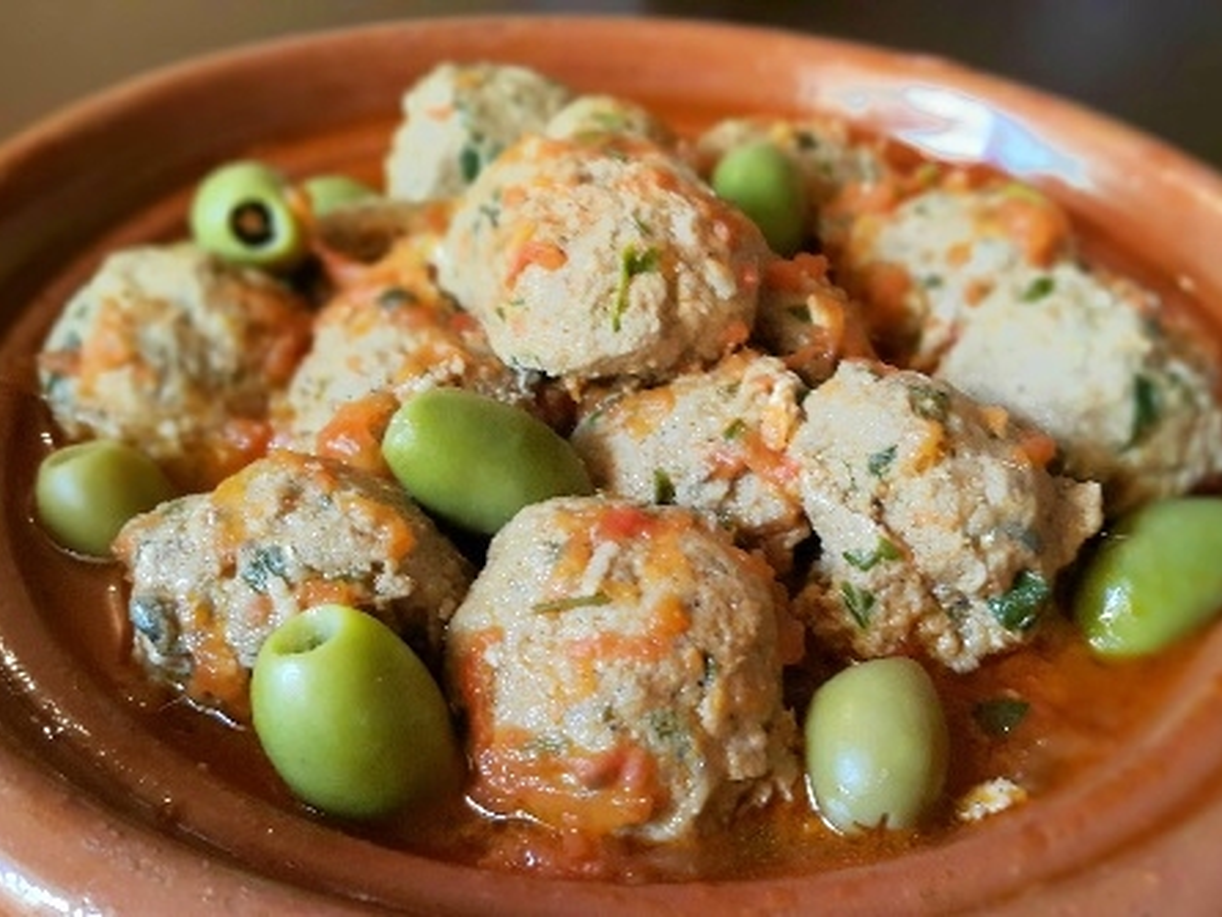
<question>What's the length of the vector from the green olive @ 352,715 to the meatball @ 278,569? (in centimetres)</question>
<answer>The distance is about 2.5 cm.</answer>
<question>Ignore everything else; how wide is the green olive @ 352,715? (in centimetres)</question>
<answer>2.0 cm, roughly.</answer>
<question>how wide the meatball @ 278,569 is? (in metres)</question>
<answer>Roughly 0.038 m.</answer>
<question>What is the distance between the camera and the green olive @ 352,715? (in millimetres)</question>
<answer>245 mm or so.</answer>
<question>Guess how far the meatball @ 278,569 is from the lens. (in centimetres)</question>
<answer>I'd estimate 26.1 cm.</answer>
